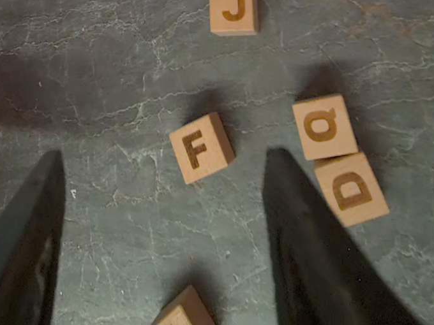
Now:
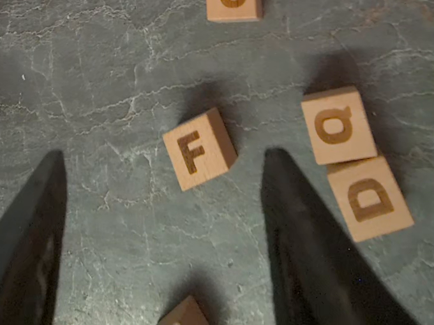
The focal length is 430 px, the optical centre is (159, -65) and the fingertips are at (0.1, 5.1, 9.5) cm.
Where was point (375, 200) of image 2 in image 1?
[355, 191]
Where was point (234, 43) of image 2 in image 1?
[234, 54]
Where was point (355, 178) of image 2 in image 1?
[338, 172]
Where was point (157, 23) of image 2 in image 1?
[164, 35]
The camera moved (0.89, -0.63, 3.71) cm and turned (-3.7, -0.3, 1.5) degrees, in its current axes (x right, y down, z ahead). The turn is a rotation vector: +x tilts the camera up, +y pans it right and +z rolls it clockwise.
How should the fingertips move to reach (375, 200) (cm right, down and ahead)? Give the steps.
In image 1: (355, 191)
Lens distortion: small
Corrected for the turn = (355, 191) rotated by (3.7, 0.3, -1.5) degrees = (357, 150)
Parallax in y = 150 - 200 = -50 px
Pixels from centre = 150 - (-65) = 215 px
Depth = (focal length * move down - pixels from centre * move ahead) / parallax = (430 * (-0.63) - 215 * 3.71) / (-50) = (-270.9 - 797.65) / (-50) = -1068.55 / (-50) = 21.4 cm
Right of the camera: about 10.8 cm
Down from the camera: about 12.4 cm
From the fingertips = (right, down, depth) - fingertips = (10.8, 12.4, 21.4) - (0.1, 5.1, 9.5) = (10.7, 7.3, 11.9) cm
Between the fingers? no
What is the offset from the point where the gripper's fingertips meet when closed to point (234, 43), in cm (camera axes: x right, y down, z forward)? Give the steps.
In image 1: (234, 54)
Lens distortion: small, but non-square pixels can throw off triangulation
Depth by eye: about 27.4 cm
Right of the camera: about 4.8 cm
Down from the camera: about 6.4 cm
From the fingertips = (right, down, depth) - fingertips = (4.8, 6.4, 27.4) - (0.1, 5.1, 9.5) = (4.7, 1.3, 17.9) cm
Between the fingers? no
